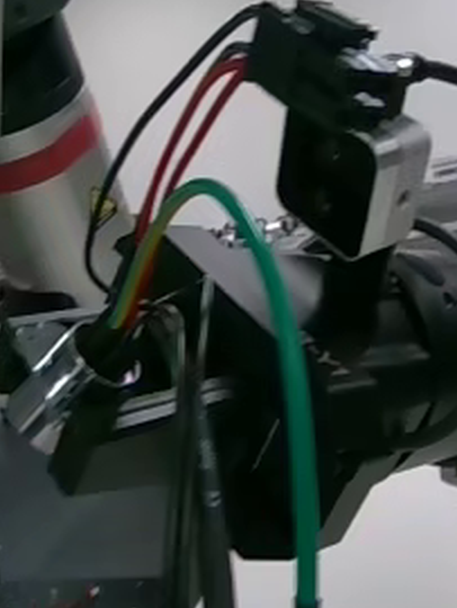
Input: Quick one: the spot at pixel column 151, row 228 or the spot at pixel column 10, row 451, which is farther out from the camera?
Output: The spot at pixel column 10, row 451
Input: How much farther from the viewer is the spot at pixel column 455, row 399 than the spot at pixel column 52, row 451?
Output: Approx. 7.9 cm
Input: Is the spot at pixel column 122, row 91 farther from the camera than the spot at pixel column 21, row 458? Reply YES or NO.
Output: YES
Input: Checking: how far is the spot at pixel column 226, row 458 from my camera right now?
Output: Approx. 27.6 cm
